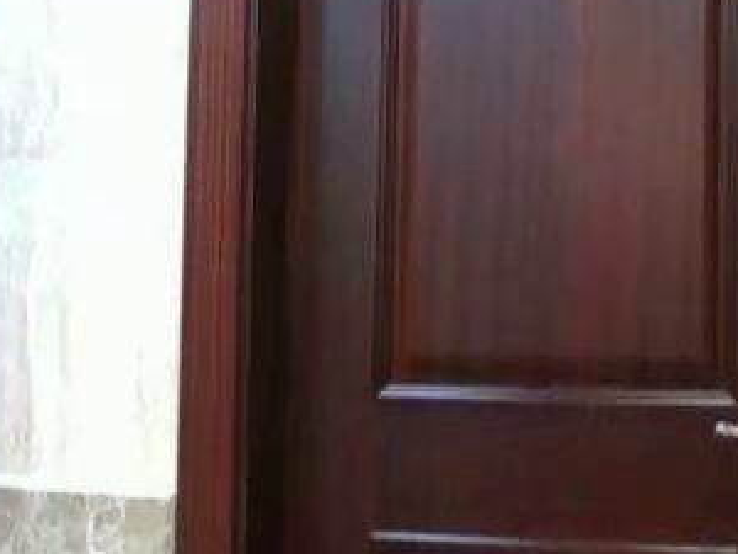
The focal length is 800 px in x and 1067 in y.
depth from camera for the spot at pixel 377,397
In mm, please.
1022

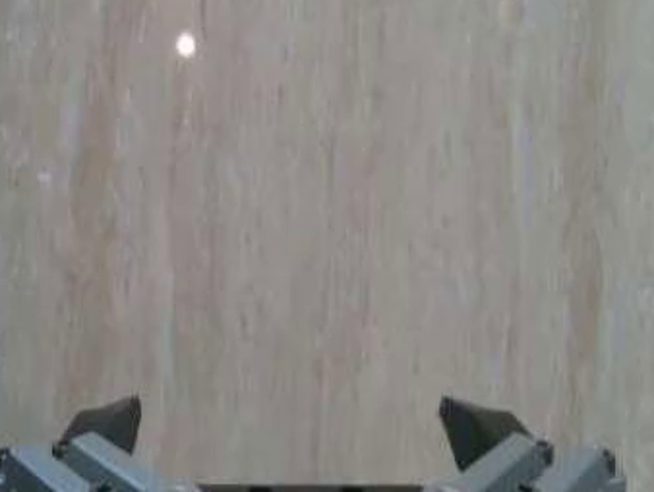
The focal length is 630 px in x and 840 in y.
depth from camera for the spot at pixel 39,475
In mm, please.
133

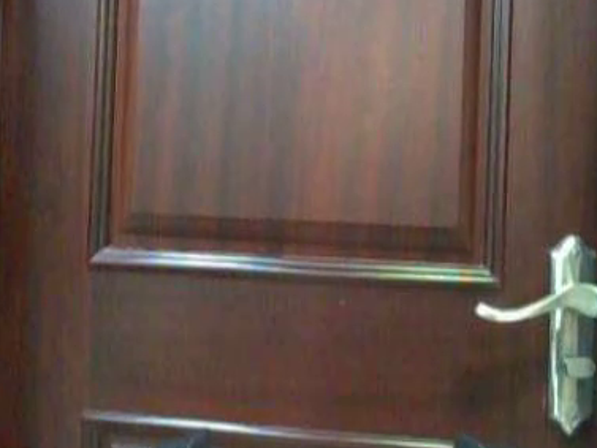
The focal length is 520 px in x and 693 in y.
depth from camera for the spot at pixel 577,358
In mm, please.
497

